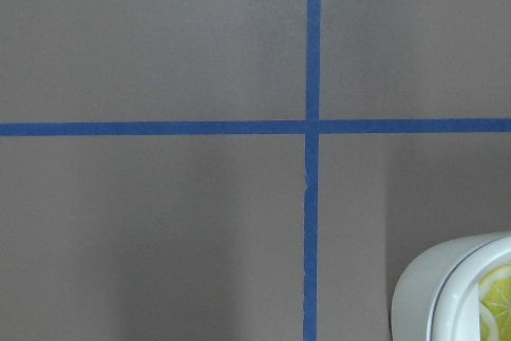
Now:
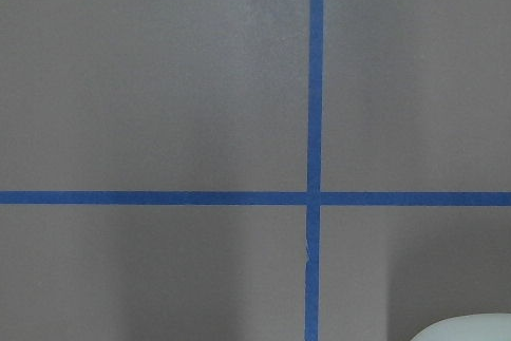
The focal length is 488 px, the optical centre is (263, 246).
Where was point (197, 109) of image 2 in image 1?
[196, 39]
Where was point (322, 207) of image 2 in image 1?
[321, 135]
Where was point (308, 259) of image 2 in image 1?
[307, 187]
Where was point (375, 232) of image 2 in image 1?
[373, 160]
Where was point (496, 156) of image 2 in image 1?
[494, 83]
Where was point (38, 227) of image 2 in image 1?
[38, 159]
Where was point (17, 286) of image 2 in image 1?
[17, 218]
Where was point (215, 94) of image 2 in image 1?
[214, 24]
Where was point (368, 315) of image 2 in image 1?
[367, 242]
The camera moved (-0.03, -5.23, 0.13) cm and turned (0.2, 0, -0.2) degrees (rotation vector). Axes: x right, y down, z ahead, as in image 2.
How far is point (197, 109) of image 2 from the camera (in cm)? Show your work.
Same point in image 1: (196, 39)
Lens distortion: small
Without the rotation = (196, 39) rotated by (-0.2, 0, 0.2) degrees = (197, 41)
Shift in y = 41 - 109 = -68 px
Pixels from centre = 41 - 246 = -205 px
Depth = (focal length * move down - pixels from centre * move ahead) / shift = (488 * (-5.23) - (-205) * 0.13) / (-68) = (-2552.24 - (-26.65)) / (-68) = -2525.59 / (-68) = 37.1 cm
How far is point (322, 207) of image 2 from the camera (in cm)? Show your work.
Same point in image 1: (321, 135)
Lens distortion: small
Without the rotation = (321, 135) rotated by (-0.2, 0, 0.2) degrees = (321, 137)
Shift in y = 137 - 207 = -70 px
Pixels from centre = 137 - 246 = -109 px
Depth = (focal length * move down - pixels from centre * move ahead) / shift = (488 * (-5.23) - (-109) * 0.13) / (-70) = (-2552.24 - (-14.17)) / (-70) = -2538.07 / (-70) = 36.3 cm
